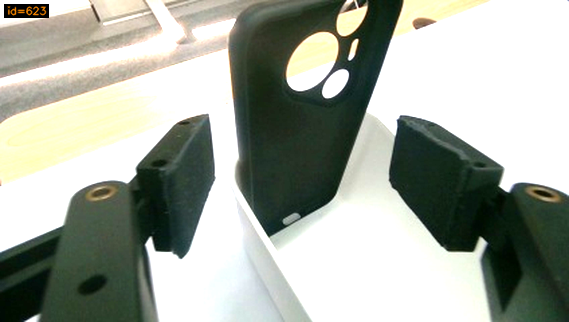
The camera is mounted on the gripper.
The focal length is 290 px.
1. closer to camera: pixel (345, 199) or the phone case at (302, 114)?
the phone case at (302, 114)
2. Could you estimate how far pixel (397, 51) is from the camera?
approximately 36.6 cm
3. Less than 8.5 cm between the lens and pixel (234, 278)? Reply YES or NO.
NO
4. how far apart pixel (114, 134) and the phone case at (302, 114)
approximately 22.9 cm
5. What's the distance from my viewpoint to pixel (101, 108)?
approximately 30.2 cm
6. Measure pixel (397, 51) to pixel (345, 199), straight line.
approximately 23.4 cm
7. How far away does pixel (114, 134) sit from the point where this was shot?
approximately 28.7 cm
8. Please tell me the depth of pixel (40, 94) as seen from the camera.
approximately 114.1 cm
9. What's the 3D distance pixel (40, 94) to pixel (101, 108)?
approximately 115.9 cm
